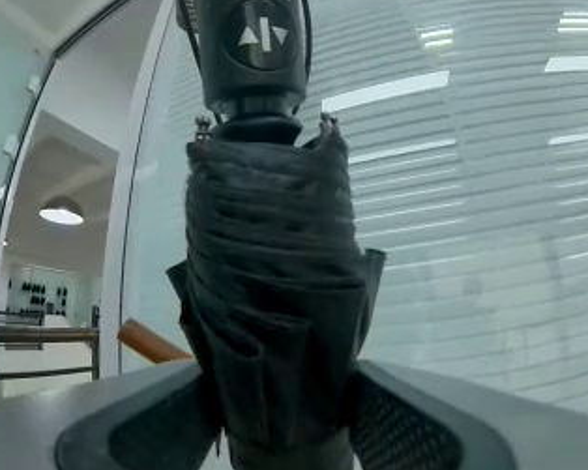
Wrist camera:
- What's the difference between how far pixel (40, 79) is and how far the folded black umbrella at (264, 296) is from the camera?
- The gap is 93.4 cm.
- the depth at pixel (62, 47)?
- Somewhere near 106.2 cm.
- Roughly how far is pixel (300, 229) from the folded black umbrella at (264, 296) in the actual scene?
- Roughly 2.1 cm.
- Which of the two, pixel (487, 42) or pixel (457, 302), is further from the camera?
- Pixel (487, 42), I'd say.
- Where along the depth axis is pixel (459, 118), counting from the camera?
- Close to 30.8 cm.
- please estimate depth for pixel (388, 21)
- 37.7 cm.
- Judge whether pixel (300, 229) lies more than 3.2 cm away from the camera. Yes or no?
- Yes
